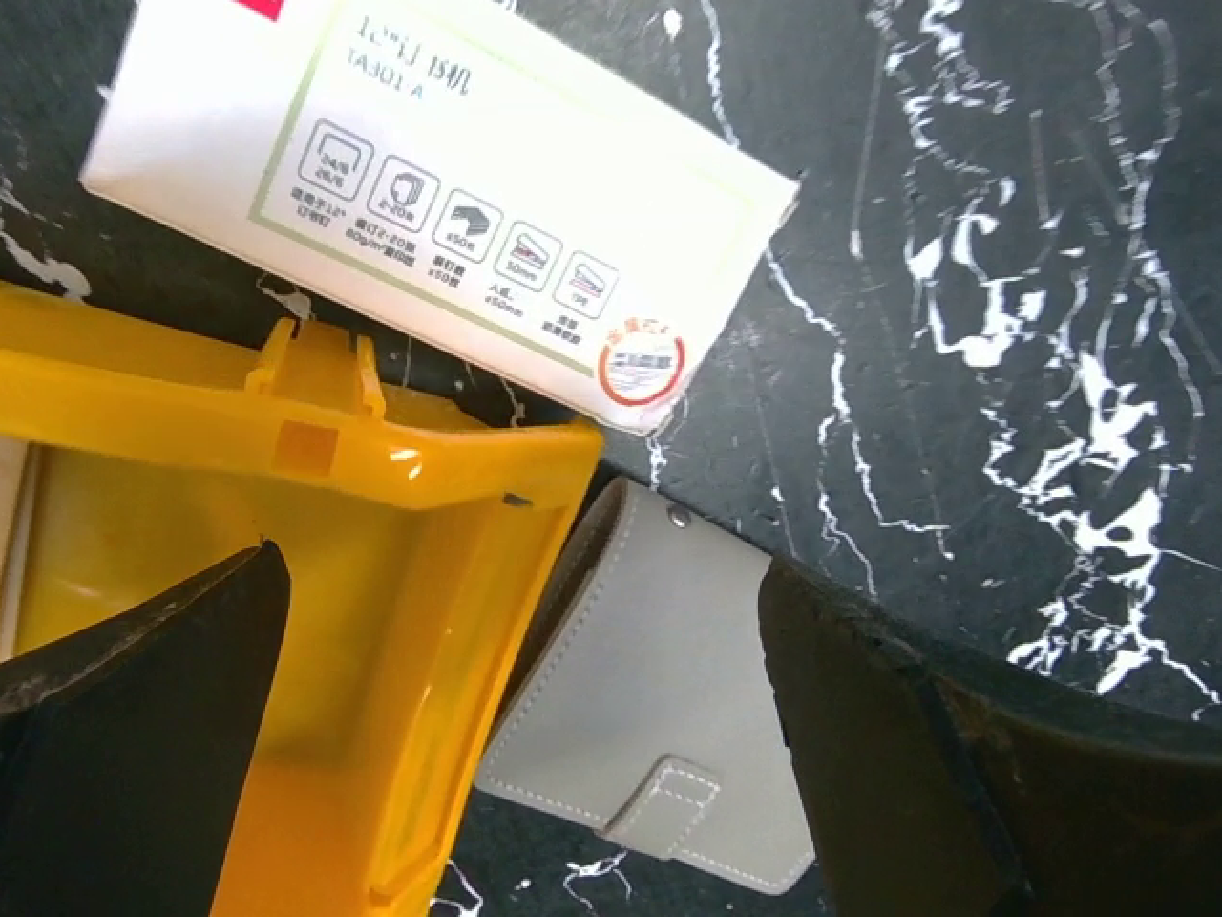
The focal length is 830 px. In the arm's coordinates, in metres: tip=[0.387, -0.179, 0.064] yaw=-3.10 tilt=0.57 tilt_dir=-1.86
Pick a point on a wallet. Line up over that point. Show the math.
Wallet: pixel (636, 746)
Where the gripper would land: (508, 546)
Offset right in the image ≈ 0.034 m
Offset up in the image ≈ -0.063 m
Image right, in the arm's axes = (cos(yaw), sin(yaw)) = (cos(-3.10), sin(-3.10)) = (-0.999, -0.042)
Image up, in the arm's axes = (-sin(yaw), cos(yaw)) = (0.042, -0.999)
Move = offset right * image right + offset up * image up = 0.034 * (-0.999, -0.042) + (-0.063) * (0.042, -0.999) = (-0.037, 0.062) m
Target = tip + move = (0.387, -0.179) + (-0.037, 0.062) = (0.350, -0.117) m
Length of the move = sqrt((-0.037)^2 + 0.062^2) = 0.072 m
Lined up already (within 0.02 m)? 0.072 >= 0.02, so no
